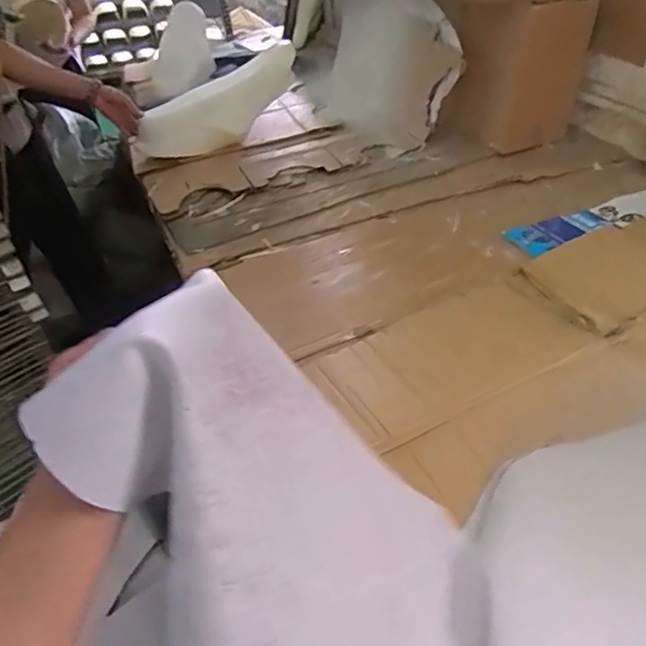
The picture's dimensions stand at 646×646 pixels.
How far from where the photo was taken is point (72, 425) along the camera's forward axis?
0.995 ft

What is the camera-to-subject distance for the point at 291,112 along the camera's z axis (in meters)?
1.698

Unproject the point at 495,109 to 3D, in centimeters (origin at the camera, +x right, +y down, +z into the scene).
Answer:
(49.4, -60.9, 155.4)

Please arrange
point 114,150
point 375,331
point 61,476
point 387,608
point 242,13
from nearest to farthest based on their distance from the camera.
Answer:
point 61,476, point 387,608, point 375,331, point 114,150, point 242,13

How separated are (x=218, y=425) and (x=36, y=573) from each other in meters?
0.128

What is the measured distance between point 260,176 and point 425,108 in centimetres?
50.5

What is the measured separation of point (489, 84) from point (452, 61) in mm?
126

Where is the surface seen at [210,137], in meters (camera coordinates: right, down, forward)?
(-0.295, -0.497, 1.530)

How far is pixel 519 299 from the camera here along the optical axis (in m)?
0.981

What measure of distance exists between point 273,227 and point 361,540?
3.249ft

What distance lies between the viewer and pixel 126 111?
1500 mm

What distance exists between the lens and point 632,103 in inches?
54.98

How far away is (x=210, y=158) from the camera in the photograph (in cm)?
154.2

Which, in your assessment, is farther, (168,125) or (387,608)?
(168,125)

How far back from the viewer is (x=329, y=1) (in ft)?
6.708

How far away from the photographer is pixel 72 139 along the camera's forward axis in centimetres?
219.3

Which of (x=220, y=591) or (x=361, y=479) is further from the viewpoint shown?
(x=361, y=479)

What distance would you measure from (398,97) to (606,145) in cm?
60.0

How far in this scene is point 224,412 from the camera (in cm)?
34.3

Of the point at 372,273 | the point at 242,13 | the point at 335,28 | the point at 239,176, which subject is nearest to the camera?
the point at 372,273

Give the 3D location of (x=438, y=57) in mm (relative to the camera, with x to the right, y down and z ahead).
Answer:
(312, -715, 1479)

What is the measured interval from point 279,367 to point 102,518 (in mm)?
158

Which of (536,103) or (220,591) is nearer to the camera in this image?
(220,591)
